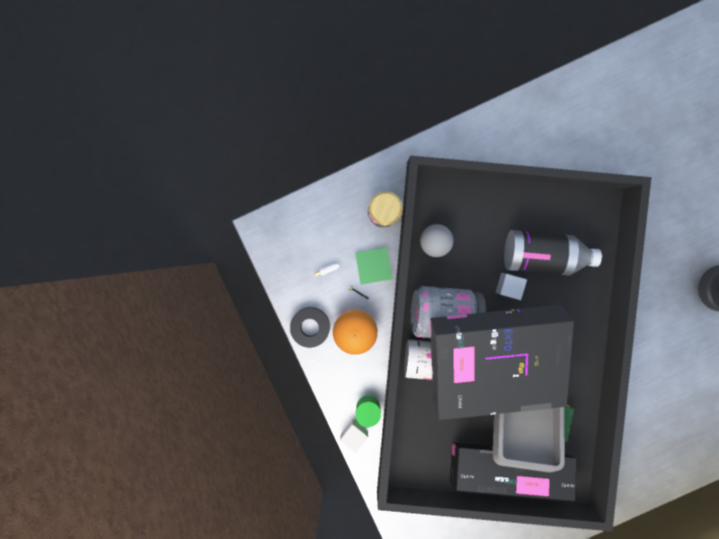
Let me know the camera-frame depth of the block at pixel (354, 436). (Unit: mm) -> Somewhere near 1031 millimetres.
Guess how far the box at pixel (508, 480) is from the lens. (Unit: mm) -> I'd estimate 990 millimetres.
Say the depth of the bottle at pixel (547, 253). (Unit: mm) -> Roughly 982 millimetres from the viewpoint.
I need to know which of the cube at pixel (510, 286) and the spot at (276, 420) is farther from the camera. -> The spot at (276, 420) is deeper.
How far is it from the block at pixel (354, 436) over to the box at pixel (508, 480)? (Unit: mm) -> Roughly 269 millimetres in a straight line.
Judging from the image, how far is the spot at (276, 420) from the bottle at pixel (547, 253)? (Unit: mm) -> Looks like 1061 millimetres.
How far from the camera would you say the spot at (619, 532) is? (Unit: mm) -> Roughly 1138 millimetres.
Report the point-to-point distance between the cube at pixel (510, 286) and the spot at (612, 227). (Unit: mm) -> About 218 millimetres.
